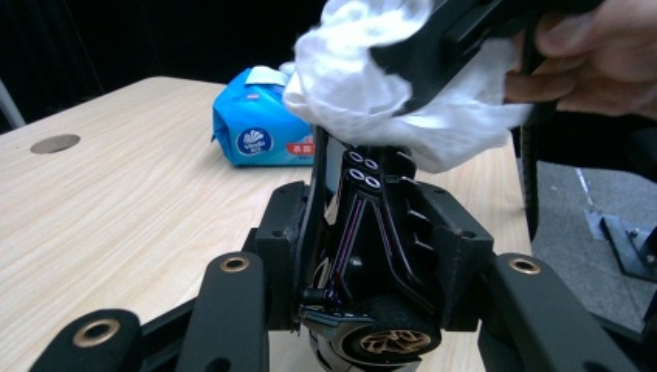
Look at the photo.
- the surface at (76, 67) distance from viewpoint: 1459 millimeters
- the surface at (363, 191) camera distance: 81 millimeters
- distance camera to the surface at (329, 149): 90 millimeters
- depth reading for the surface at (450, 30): 86 millimeters
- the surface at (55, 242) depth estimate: 266 millimeters
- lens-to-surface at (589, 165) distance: 1167 millimeters
